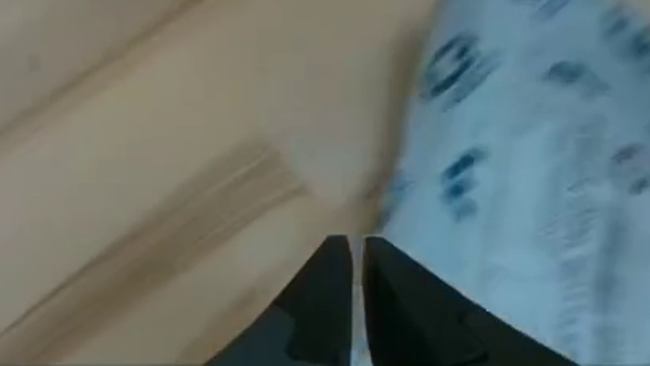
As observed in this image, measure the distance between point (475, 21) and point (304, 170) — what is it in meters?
0.086

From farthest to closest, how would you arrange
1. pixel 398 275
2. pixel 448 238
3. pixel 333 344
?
pixel 448 238 > pixel 398 275 > pixel 333 344

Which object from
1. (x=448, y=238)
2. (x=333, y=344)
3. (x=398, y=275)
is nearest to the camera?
(x=333, y=344)

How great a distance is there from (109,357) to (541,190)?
0.521 ft

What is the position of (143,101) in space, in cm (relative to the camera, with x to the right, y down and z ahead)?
(-7.2, -3.2, 20.2)

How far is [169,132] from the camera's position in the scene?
20.1 cm

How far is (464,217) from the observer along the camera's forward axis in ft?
0.561

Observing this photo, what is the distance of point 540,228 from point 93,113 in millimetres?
167

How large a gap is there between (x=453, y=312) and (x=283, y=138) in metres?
0.149

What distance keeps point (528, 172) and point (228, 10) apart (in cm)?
13.9

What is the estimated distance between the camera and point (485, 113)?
0.179m

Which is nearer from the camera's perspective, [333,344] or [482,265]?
[333,344]

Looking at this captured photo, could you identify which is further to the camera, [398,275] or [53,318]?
[53,318]

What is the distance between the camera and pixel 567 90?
0.629 ft

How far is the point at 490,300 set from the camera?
16.7cm

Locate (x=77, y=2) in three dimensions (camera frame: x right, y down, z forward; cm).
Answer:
(-10.0, -7.3, 20.5)

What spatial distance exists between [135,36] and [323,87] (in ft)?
0.263

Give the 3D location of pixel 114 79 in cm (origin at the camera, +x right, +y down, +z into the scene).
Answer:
(-8.3, -4.1, 20.1)

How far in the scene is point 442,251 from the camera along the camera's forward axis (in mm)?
168

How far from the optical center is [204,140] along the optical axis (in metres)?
0.204

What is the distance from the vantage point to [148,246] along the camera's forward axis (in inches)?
7.43

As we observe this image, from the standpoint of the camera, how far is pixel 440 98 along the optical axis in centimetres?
17.9
